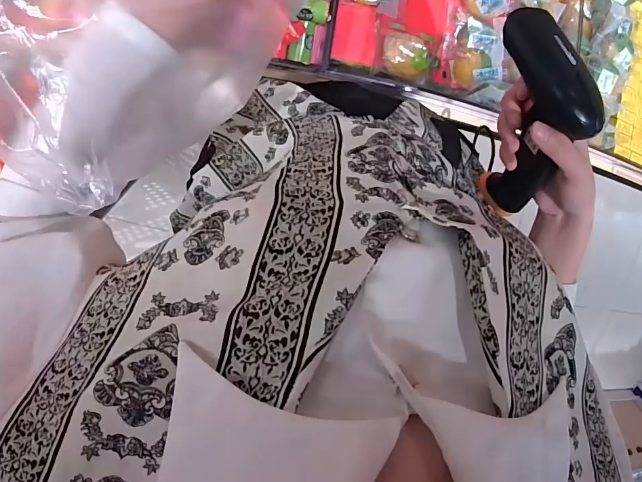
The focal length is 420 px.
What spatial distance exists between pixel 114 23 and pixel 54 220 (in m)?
0.155

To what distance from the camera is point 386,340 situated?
0.190m

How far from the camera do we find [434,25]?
0.432m

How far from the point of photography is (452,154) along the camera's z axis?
37.6 centimetres

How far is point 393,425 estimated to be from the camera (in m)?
0.158

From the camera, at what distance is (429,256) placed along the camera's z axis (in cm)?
21.0

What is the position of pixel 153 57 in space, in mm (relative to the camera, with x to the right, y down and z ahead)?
(-113, -127, 251)

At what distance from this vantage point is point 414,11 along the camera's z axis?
0.425 meters

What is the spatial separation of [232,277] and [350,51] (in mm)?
349

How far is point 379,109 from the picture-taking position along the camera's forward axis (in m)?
0.364

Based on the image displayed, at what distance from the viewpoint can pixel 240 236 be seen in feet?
0.676

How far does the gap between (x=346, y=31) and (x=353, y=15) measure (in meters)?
0.021

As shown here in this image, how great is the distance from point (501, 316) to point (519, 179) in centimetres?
16.4

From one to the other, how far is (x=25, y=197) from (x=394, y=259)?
27.2cm

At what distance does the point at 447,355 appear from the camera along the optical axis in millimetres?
195

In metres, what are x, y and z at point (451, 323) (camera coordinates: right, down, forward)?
(0.067, 0.042, 0.201)

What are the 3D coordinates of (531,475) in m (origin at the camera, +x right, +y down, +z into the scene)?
(0.101, 0.107, 0.151)
